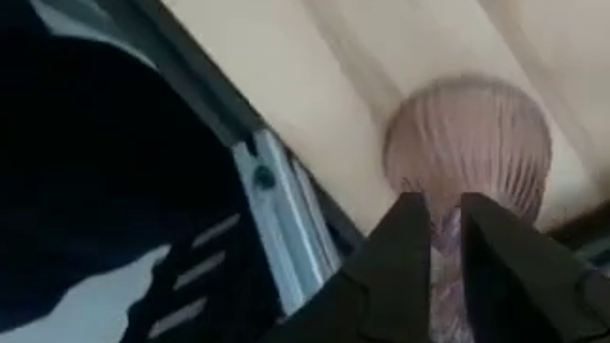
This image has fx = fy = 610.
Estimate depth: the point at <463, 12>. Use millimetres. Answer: 220mm
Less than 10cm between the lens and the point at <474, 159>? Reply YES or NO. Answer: NO
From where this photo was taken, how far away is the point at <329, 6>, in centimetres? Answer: 23cm
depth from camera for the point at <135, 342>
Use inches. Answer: 17in
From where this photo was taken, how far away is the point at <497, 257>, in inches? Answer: 3in
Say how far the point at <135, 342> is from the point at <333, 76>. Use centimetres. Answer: 26cm
